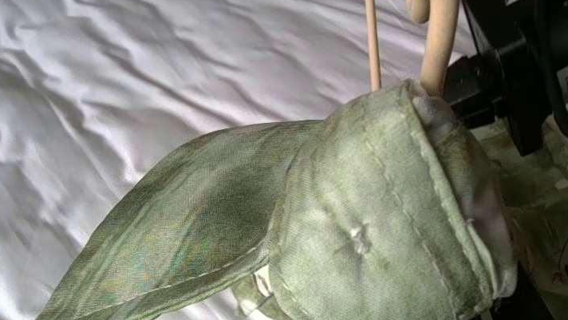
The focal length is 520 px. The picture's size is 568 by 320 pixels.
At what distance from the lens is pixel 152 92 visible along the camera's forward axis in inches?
19.03

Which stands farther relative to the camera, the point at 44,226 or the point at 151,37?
the point at 151,37

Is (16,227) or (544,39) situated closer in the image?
(544,39)

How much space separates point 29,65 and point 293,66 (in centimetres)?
22.6

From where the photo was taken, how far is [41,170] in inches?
16.86

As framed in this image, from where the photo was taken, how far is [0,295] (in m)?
0.37

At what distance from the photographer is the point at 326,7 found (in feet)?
1.82

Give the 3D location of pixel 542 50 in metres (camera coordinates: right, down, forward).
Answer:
(0.125, -0.054, 0.238)

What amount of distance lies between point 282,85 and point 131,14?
166 millimetres

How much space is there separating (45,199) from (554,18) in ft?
1.20

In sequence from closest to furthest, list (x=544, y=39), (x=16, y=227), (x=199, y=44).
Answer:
(x=544, y=39) → (x=16, y=227) → (x=199, y=44)

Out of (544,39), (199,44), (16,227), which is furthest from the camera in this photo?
(199,44)

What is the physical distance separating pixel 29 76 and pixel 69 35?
0.186ft

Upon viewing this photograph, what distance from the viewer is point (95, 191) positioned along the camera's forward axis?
0.42 meters

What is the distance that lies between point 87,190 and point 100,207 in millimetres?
19

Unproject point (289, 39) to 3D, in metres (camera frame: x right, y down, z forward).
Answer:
(0.007, -0.118, 0.528)

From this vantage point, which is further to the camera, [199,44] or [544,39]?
[199,44]

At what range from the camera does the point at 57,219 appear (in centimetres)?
40.4

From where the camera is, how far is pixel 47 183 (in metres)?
0.42

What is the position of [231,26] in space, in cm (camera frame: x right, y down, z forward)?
(-4.9, -13.0, 53.5)

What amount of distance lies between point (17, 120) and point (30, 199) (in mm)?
80

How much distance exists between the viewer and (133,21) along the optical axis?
0.53 m

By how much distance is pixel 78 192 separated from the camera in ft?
1.37
